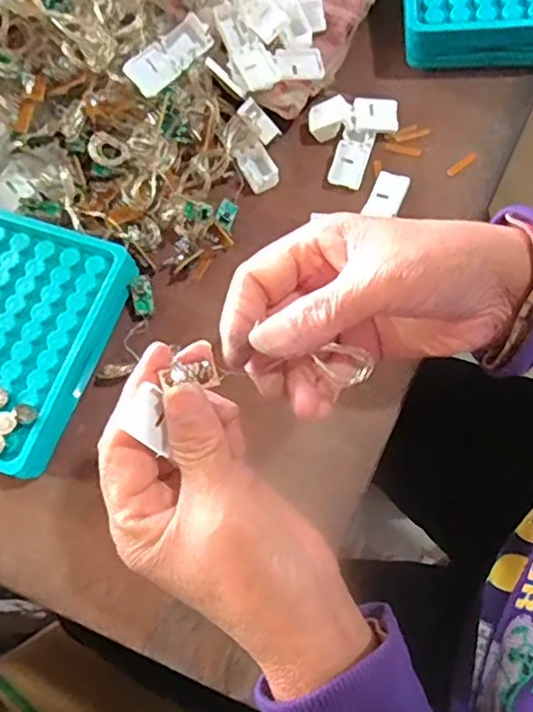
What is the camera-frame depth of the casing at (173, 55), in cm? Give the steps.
Edges: (133, 84), (208, 26)
True span across the view ≈ 5.3 cm
Span in pixels = √((208 − 133)² + (84 − 26)²) = 95 px
Focal length ≈ 610 px
Depth = focal length × true span ÷ span in pixels = 610 × 5.3 ÷ 95 = 34.0 cm
